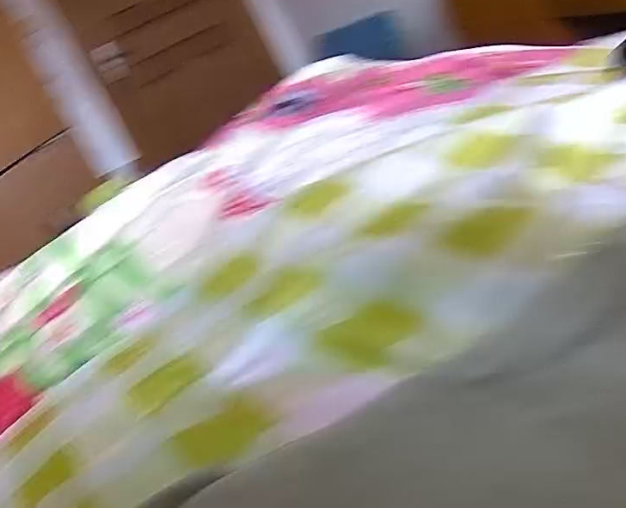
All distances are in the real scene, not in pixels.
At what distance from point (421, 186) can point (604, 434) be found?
1.147 ft

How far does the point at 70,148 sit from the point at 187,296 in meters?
1.821

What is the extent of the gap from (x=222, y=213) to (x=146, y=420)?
0.396 metres

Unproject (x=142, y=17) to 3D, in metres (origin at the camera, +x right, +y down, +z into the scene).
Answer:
(-0.779, -1.127, 2.773)

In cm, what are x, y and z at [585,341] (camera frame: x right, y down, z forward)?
(12.5, 3.6, 27.5)

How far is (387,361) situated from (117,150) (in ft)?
8.754

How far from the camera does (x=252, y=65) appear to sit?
3.079 m

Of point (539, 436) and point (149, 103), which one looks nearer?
point (539, 436)

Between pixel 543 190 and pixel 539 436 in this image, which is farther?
pixel 543 190

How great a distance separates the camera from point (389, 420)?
28.9 centimetres

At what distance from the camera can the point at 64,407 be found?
1.640ft

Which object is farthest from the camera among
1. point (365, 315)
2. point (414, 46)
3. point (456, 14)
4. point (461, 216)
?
point (414, 46)

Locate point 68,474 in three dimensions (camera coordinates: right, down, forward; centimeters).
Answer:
(-16.6, 14.1, 39.0)

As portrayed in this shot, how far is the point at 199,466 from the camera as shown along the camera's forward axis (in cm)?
32.1

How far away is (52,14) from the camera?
256.5 centimetres

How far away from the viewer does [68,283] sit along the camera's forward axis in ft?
2.992

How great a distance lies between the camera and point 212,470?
0.299 meters

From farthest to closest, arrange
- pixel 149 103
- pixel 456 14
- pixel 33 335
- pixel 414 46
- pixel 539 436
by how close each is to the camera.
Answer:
pixel 149 103, pixel 414 46, pixel 456 14, pixel 33 335, pixel 539 436

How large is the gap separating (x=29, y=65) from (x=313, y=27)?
4.476ft

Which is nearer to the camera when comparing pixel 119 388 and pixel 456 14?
pixel 119 388

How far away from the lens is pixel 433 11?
229.9 cm

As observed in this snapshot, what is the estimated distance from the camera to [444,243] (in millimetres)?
427

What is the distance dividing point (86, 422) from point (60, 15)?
8.665ft
